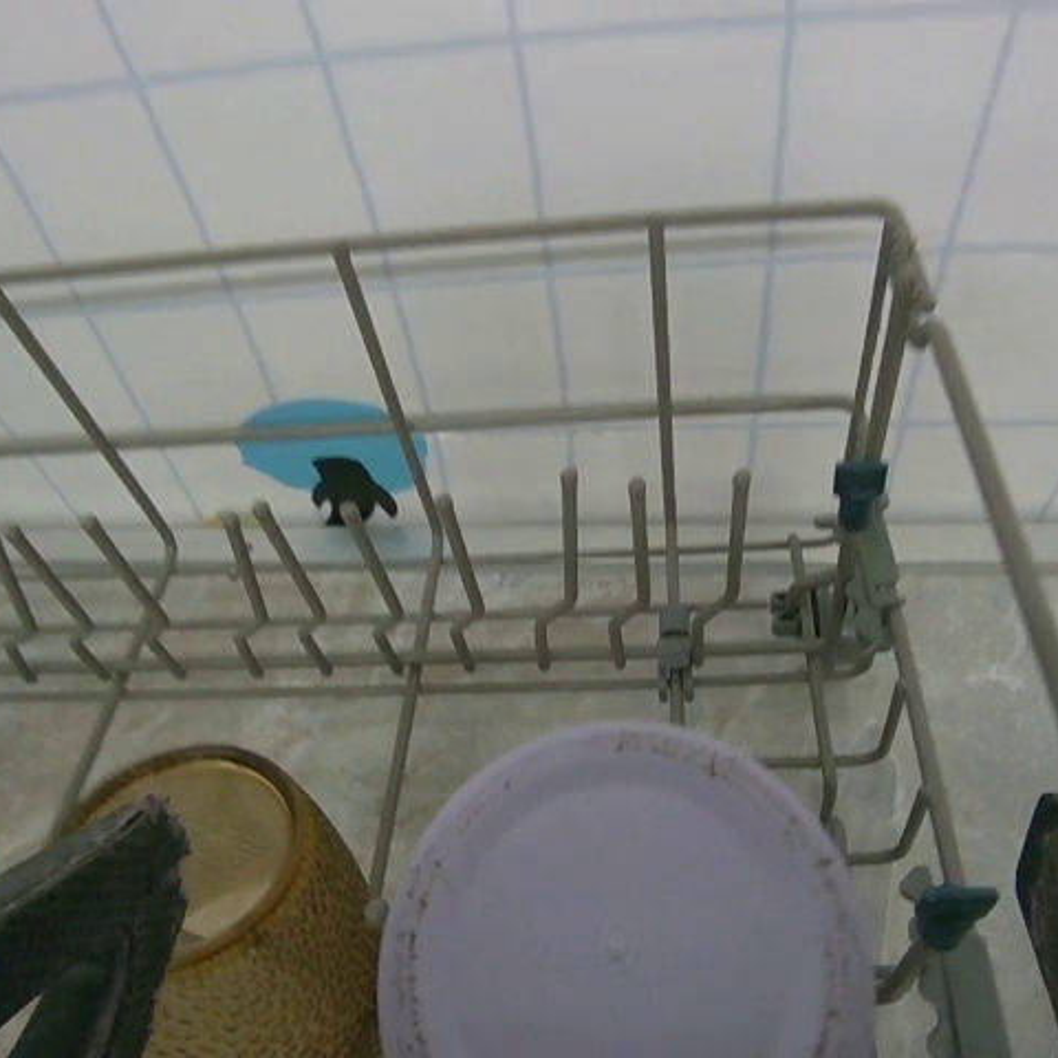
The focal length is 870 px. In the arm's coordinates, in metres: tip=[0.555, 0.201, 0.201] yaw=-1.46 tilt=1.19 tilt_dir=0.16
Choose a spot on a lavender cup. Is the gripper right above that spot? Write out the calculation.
Lavender cup: at (629, 904)
Spot straight below the gripper: (613, 893)
Error right in the picture ≈ 0.002 m
Error up in the picture ≈ -0.001 m
Picture right, in the arm's axes = (cos(yaw), sin(yaw)) = (cos(-1.46), sin(-1.46)) = (0.111, -0.994)
Picture up, in the arm's axes = (-sin(yaw), cos(yaw)) = (0.994, 0.111)
Move = error right × picture right + error up × picture up = 0.002 × (0.111, -0.994) + (-0.001) × (0.994, 0.111) = (-0.001, -0.002) m
New position = tip + move = (0.555, 0.201) + (-0.001, -0.002) = (0.554, 0.199) m
Length of the move = √((-0.001)² + (-0.002)²) = 0.002 m
Lined up (within 0.02 m)? 0.002 < 0.02, so yes
